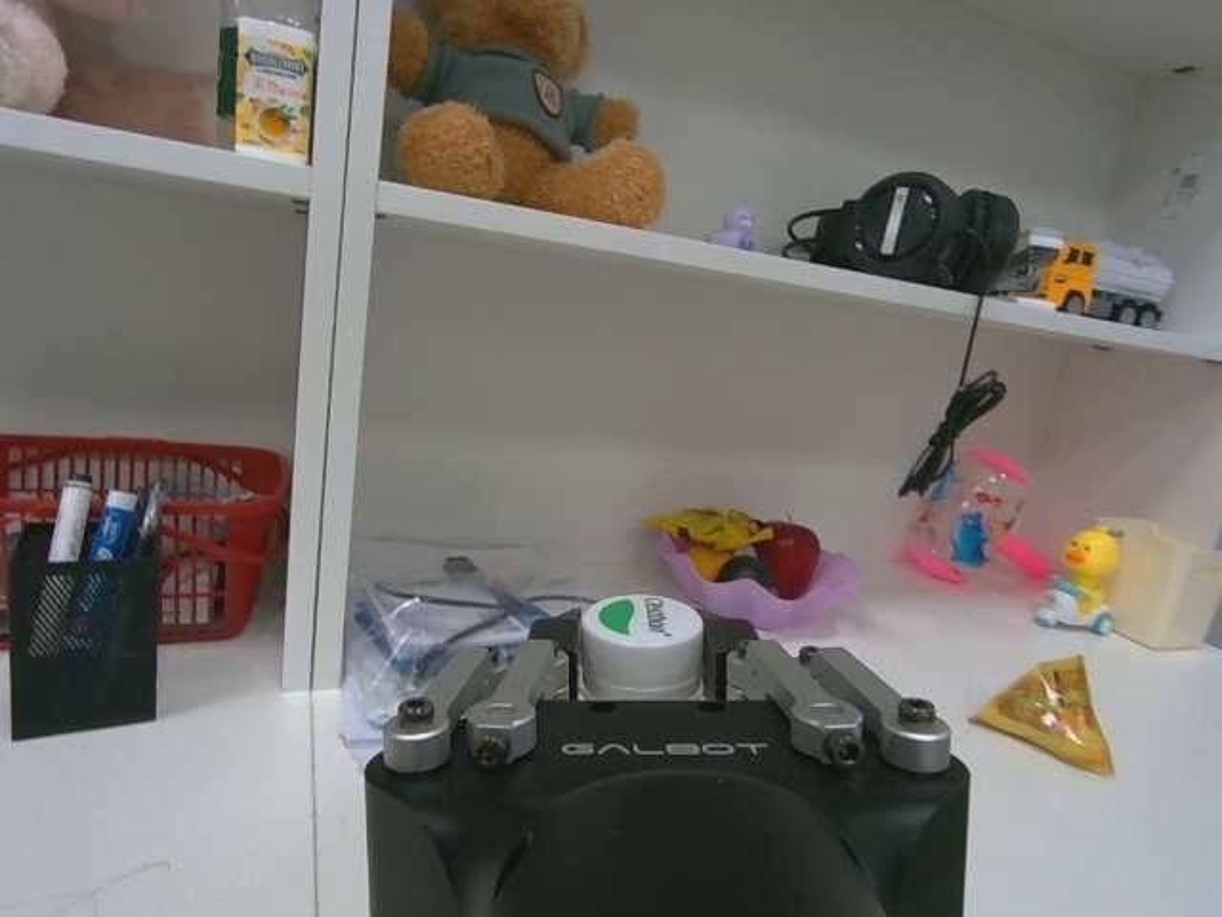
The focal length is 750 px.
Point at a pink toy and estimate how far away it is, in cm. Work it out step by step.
Position in the image: (969, 514)
Edge pixels: (972, 449), (977, 566)
Apparent size = √((977 - 972)² + (566 - 449)²) = 117 px
Physical size ≈ 15.3 cm
Distance from the camera = focal length · physical size / apparent size = 750 · 15.3 / 117 = 98.1 cm
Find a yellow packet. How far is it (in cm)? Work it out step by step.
Position in the image: (1045, 707)
Edge pixels: (1042, 747), (1081, 658)
Apparent size = √((1081 - 1042)² + (747 - 658)²) = 97 px
Physical size ≈ 7.7 cm
Distance from the camera = focal length · physical size / apparent size = 750 · 7.7 / 97 = 59.5 cm
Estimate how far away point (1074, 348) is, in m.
1.023
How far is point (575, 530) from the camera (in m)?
0.832
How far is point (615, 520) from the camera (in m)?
0.847
